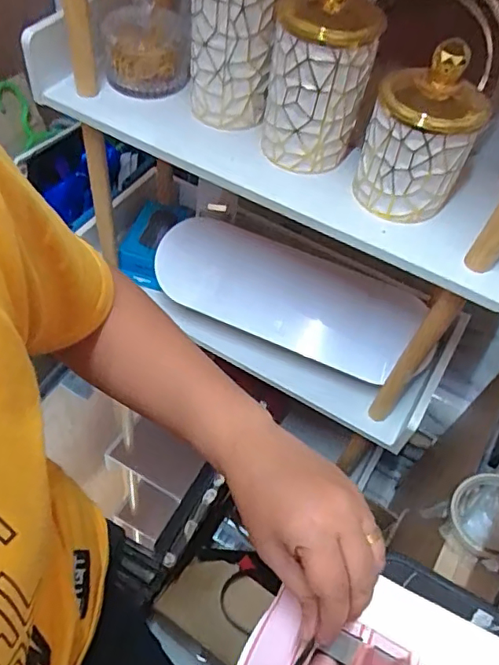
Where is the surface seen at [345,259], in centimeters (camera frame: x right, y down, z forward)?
(15.1, -11.5, 87.7)

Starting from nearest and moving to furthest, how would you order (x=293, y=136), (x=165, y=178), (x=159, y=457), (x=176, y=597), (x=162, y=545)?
1. (x=293, y=136)
2. (x=162, y=545)
3. (x=176, y=597)
4. (x=165, y=178)
5. (x=159, y=457)

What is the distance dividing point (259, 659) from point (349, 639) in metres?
0.061

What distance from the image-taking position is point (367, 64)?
0.555m

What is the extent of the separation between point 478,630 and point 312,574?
0.164 meters

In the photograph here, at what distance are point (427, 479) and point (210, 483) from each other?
0.576 meters

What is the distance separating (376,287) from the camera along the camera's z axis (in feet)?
2.637

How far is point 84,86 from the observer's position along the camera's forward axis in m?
0.685

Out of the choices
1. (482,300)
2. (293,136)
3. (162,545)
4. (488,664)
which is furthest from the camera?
(162,545)

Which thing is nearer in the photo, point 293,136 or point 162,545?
point 293,136

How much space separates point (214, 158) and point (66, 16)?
241 mm

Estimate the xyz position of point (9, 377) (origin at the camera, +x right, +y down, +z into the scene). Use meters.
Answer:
(-0.114, 0.022, 0.251)

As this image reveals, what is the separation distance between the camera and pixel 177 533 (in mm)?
767

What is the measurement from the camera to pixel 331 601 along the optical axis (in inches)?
11.93

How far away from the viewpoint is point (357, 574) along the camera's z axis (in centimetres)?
30.4

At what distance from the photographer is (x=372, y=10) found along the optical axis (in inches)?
21.00

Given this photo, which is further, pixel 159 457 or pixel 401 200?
pixel 159 457

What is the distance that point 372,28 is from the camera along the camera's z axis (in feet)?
1.745

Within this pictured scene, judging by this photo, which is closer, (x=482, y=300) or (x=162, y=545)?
(x=482, y=300)

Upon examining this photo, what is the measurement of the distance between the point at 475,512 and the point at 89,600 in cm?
41.1

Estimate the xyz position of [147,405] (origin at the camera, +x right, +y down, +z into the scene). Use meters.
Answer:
(-0.078, 0.056, 0.406)

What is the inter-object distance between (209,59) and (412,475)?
94.2 cm

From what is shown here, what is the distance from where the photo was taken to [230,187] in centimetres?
61.4
